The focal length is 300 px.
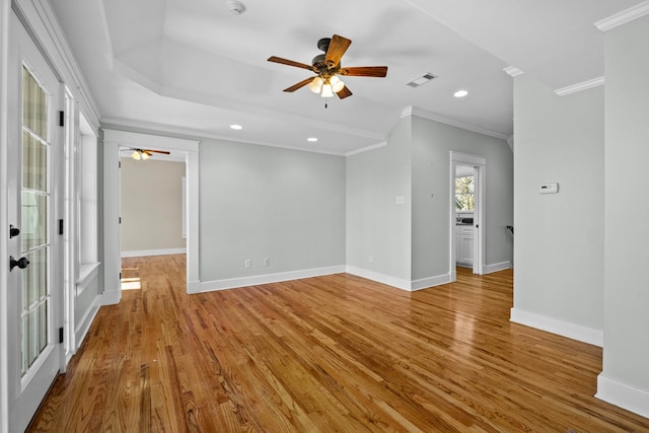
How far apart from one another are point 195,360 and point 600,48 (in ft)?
13.0

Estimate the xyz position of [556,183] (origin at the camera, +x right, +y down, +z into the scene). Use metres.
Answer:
(2.33, -0.34, 2.97)

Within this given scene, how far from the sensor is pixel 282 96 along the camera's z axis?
3688mm

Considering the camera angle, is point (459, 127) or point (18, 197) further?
point (459, 127)

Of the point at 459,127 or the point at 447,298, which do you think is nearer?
the point at 447,298

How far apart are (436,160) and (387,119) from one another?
1.06 metres

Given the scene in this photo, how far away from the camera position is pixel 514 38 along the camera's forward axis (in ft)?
6.79

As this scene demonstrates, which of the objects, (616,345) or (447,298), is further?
(447,298)

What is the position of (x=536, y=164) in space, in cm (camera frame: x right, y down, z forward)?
(224, -54, 312)

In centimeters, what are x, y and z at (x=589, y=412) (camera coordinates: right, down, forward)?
(161, 119, 180)

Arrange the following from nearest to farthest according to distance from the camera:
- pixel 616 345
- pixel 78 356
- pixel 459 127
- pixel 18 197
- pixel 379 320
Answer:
1. pixel 18 197
2. pixel 616 345
3. pixel 78 356
4. pixel 379 320
5. pixel 459 127

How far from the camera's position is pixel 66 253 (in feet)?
8.01

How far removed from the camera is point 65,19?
1918mm

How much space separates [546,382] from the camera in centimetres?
211

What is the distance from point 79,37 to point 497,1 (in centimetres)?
277

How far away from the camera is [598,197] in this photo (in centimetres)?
271

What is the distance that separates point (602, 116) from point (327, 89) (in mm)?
2511

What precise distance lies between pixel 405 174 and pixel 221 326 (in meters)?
3.32

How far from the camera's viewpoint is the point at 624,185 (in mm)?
1878

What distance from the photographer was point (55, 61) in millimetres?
2021

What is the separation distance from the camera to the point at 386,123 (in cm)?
462

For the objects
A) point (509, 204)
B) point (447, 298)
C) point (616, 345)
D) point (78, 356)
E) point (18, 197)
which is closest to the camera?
point (18, 197)

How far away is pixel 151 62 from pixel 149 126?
1.55m
